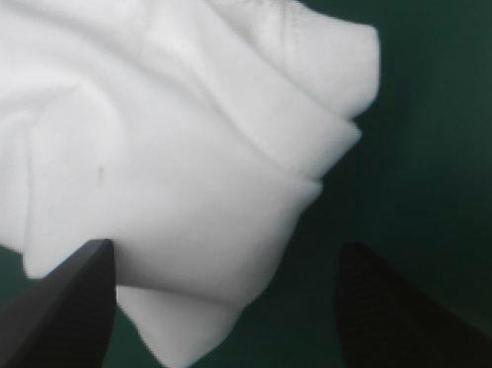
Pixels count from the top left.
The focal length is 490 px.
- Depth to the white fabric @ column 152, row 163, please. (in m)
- 0.127 meters
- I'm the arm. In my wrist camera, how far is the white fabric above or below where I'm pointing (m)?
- 0.024 meters up
